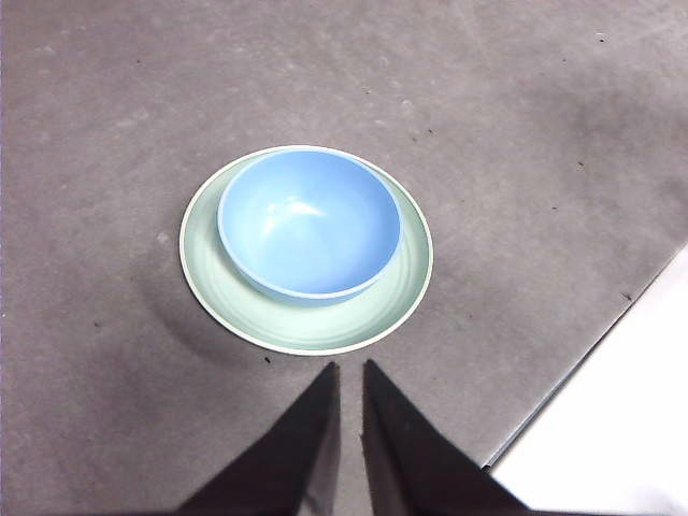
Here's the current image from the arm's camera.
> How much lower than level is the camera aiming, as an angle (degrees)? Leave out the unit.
57
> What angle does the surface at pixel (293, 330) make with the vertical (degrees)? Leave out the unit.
88
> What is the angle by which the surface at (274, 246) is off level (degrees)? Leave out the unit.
7
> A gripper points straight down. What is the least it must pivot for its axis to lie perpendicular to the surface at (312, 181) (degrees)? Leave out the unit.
62
